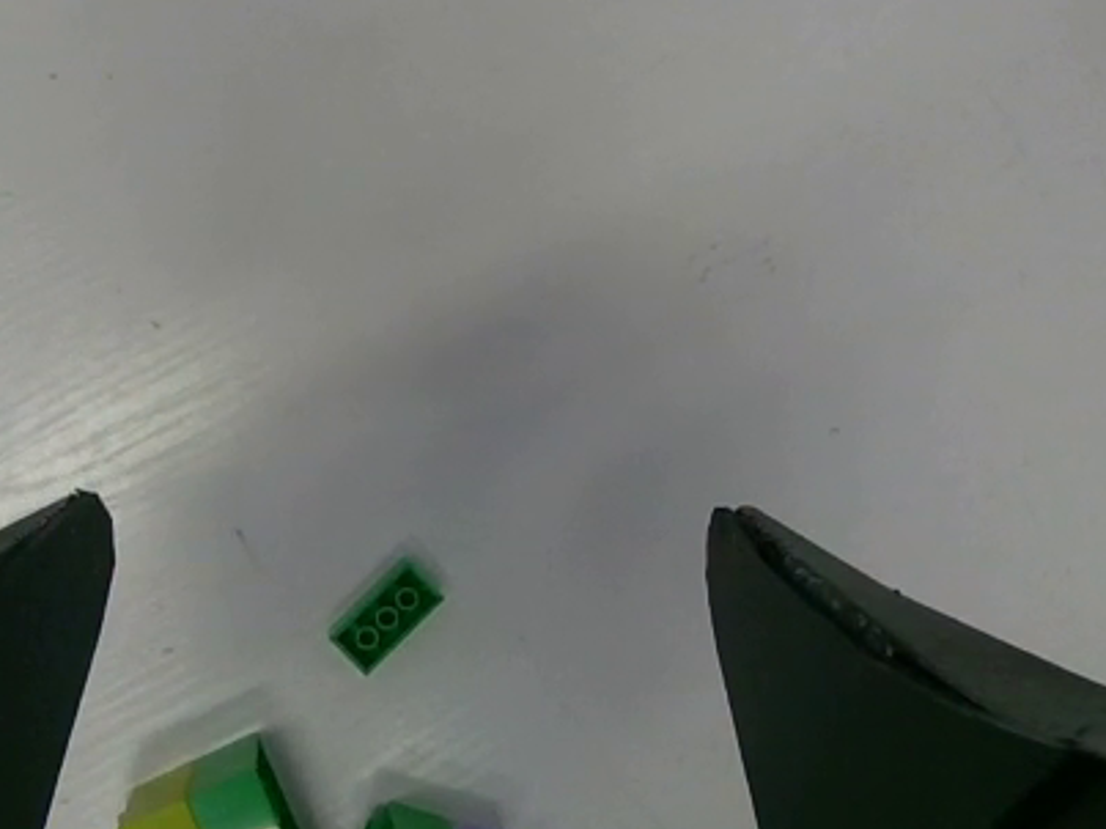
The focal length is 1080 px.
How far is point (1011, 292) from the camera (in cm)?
35.4
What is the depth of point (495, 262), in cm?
32.6
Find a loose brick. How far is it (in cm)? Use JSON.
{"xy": [391, 613], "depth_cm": 31.2}
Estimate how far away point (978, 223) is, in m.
0.353
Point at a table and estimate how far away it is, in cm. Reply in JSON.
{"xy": [454, 59], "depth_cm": 32.5}
